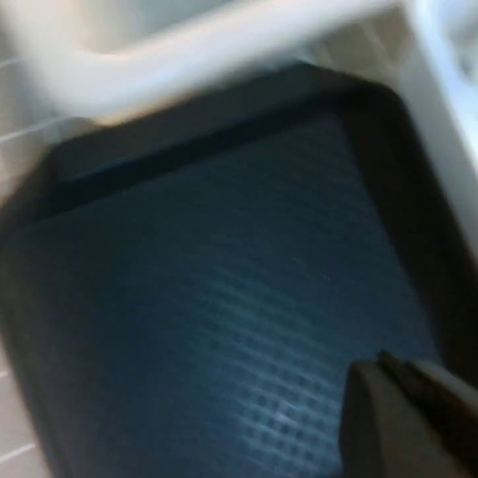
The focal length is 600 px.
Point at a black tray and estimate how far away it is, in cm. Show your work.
Position in the image: (221, 249)
Edge pixels: (18, 377), (449, 216)
Span in the image = sqrt((449 - 18)**2 + (377 - 216)**2) = 460 px
Physical span ~ 30.3 cm
Distance = focal length * physical span / span in the image = 600 * 30.3 / 460 = 39.5 cm
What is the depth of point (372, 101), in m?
0.416
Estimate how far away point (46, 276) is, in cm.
38.6
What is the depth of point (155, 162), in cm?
38.8
